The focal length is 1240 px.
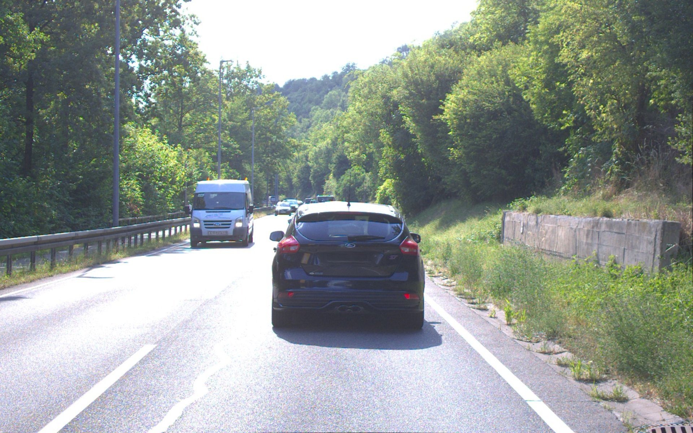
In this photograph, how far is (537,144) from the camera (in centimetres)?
4221

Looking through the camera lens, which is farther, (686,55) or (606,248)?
(606,248)

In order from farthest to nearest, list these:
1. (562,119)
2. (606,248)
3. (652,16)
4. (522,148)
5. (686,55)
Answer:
(522,148) > (562,119) > (606,248) > (652,16) > (686,55)

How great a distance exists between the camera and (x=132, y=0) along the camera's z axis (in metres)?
39.0

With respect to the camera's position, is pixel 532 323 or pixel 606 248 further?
pixel 606 248

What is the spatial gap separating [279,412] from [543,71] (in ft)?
97.6

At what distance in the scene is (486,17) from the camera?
195 ft

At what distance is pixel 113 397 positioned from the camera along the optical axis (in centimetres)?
934

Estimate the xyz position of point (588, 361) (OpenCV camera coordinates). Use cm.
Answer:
(218, 132, 1102)

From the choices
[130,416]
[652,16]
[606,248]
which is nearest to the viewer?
[130,416]

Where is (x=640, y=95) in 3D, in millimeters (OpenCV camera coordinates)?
(6234, -2442, 26066)

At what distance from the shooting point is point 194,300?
1826 cm

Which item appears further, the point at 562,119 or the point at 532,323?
the point at 562,119

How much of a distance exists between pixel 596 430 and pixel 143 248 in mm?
29627

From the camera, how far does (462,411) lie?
8957mm

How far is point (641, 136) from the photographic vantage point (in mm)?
26837

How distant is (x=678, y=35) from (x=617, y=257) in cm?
351

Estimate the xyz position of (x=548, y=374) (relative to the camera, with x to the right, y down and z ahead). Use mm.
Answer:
(1769, 1396, 10705)

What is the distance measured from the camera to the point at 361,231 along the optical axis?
1389 centimetres

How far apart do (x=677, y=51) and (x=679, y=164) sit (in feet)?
22.0

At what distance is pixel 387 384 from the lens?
1013 cm

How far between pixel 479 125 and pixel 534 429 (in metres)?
37.8

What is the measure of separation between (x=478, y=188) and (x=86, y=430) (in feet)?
143
